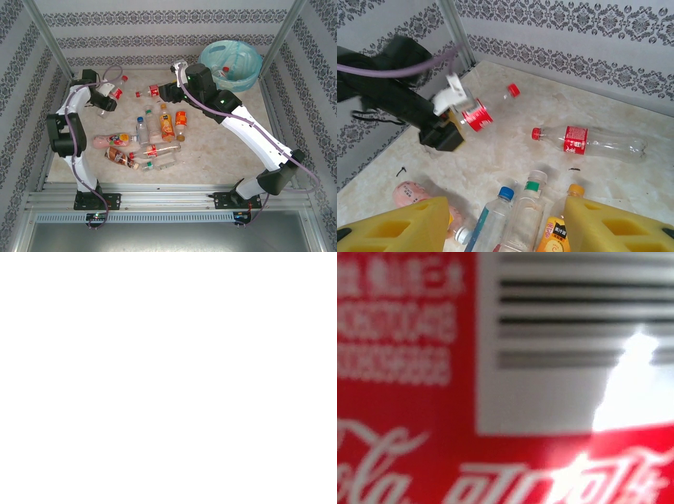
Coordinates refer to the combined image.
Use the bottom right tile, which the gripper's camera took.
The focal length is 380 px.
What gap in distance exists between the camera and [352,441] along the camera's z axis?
0.046 metres

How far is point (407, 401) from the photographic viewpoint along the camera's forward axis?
44mm

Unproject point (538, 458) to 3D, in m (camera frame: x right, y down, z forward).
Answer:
(0.004, 0.010, 0.046)

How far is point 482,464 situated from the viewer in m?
0.045

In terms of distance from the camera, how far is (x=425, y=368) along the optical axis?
4.4 centimetres

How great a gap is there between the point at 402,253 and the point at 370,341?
0.036 feet

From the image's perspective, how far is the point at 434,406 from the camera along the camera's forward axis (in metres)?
0.044

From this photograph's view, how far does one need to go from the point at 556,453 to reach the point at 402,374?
21mm

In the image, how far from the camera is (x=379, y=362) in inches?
1.73

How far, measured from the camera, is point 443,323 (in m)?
0.043

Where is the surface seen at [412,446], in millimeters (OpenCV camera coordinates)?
(-11, 8, 45)

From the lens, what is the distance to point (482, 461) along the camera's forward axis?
0.147 ft
